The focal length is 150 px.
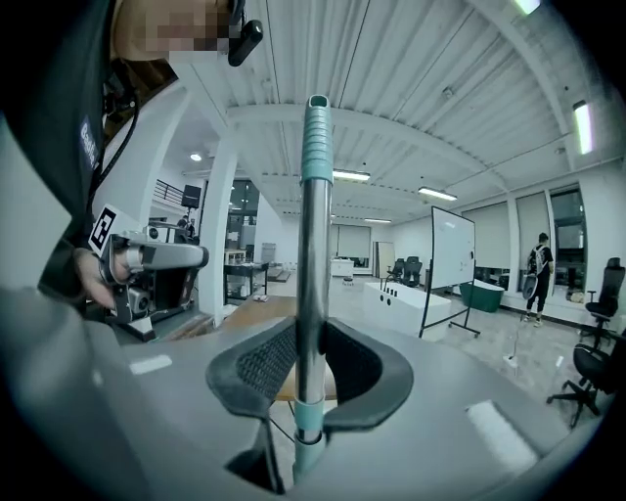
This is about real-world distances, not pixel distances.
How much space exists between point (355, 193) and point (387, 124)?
2553 millimetres

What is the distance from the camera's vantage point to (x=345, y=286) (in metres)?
4.857

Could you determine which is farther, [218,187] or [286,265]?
[286,265]

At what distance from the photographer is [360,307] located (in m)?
2.973

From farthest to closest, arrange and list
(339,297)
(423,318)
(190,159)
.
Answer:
(190,159) > (339,297) > (423,318)

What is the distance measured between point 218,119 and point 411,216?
19.459 feet

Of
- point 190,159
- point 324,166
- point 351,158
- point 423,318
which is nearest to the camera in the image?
point 324,166

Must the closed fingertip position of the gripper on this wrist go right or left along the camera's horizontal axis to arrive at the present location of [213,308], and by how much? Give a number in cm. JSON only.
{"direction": "left", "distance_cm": 120.6}

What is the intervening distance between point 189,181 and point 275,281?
7565 millimetres

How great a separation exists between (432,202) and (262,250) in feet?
21.430

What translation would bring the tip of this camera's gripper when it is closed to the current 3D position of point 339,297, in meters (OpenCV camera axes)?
(0.700, 1.323, 3.483)

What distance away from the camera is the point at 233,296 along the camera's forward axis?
2142 millimetres

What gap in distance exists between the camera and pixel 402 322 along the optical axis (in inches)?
65.39

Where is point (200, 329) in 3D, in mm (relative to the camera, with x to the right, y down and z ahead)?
(-1197, 911, 1219)

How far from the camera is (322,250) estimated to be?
9.8 cm

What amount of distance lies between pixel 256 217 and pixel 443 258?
6.687 metres

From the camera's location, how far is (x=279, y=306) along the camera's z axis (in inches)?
41.24

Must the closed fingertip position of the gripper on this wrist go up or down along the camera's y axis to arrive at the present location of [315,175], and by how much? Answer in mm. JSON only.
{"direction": "up", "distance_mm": 104}

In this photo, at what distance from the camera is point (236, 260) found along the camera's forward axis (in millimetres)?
2305

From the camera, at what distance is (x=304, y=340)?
0.092 m

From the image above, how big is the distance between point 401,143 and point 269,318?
281.1 cm

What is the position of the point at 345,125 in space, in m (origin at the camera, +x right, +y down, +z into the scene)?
(0.403, -1.434, 1.496)

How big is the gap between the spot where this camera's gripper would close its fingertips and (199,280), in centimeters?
204.2

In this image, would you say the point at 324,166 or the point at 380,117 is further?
the point at 380,117

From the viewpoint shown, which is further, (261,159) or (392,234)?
(392,234)

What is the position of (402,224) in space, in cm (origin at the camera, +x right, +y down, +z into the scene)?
(366.4, -78.1, 546.7)

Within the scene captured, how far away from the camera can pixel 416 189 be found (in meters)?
3.277
